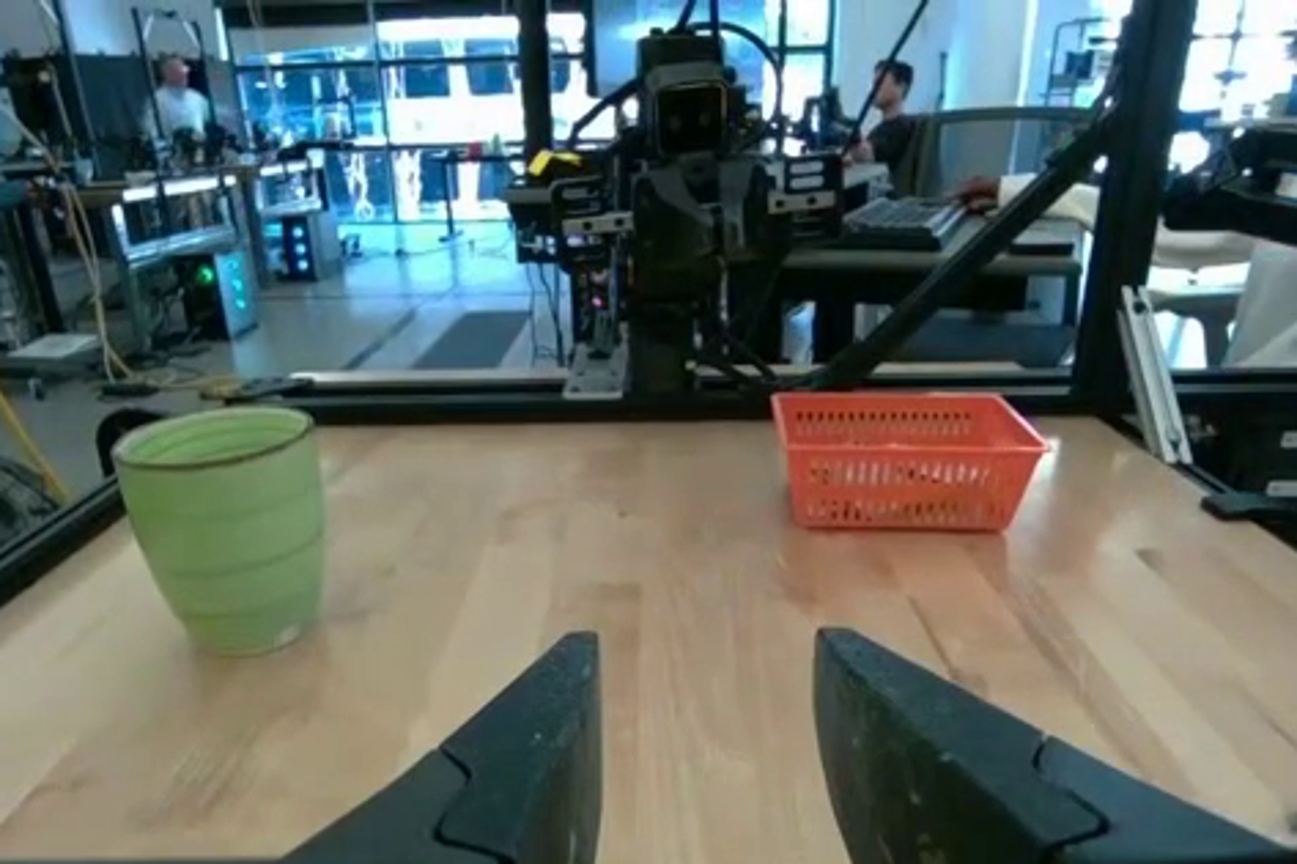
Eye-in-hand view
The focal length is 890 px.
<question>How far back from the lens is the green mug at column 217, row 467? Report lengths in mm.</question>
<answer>around 377mm</answer>
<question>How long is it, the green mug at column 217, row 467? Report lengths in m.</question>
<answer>around 0.123m</answer>
